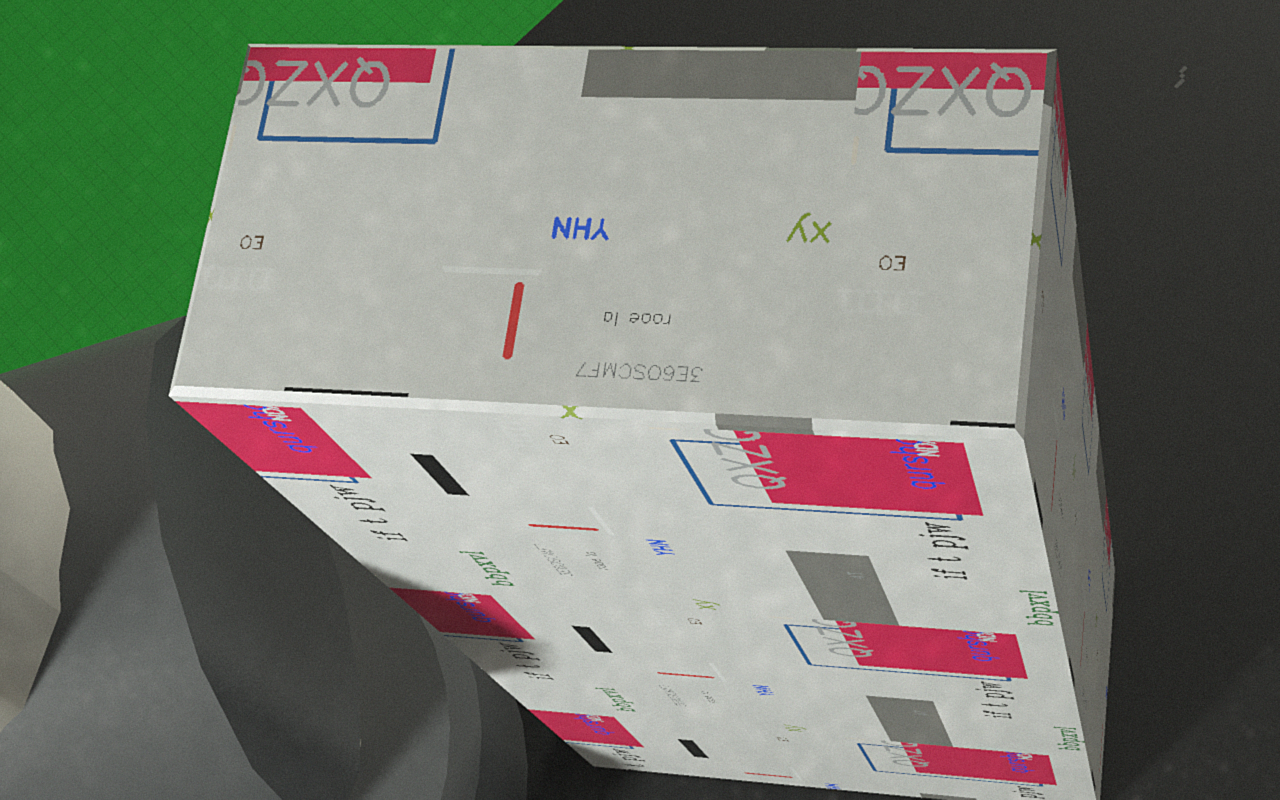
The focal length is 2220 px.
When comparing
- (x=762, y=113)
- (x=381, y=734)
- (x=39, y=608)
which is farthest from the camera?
(x=381, y=734)

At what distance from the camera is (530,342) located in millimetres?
214

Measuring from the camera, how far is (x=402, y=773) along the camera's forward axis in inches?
13.78

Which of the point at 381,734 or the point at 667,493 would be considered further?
the point at 381,734

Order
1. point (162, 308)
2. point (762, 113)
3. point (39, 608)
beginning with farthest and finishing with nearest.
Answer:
point (162, 308) → point (39, 608) → point (762, 113)

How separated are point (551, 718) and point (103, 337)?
97.1 centimetres

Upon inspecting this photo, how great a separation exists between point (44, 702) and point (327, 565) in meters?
0.067

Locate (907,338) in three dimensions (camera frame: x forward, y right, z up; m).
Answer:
(0.205, 0.025, 0.006)

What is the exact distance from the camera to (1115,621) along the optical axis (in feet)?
1.209

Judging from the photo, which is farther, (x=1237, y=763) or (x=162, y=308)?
(x=162, y=308)

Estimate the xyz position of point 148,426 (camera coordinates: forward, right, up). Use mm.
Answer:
(267, -59, -3)

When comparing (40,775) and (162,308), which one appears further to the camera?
(162,308)

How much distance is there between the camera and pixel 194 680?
26.1cm

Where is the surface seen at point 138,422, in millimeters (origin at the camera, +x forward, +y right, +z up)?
(267, -60, -3)

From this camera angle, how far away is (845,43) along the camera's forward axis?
0.420 meters

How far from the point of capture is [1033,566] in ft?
0.773

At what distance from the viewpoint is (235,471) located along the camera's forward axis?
0.967 ft

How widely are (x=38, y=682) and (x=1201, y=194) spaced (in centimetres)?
22.5

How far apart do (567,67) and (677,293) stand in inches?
1.12

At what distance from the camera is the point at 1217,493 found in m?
0.372

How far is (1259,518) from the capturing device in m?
0.369

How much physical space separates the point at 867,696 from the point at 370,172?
0.116 metres

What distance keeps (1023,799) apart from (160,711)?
15.1 cm
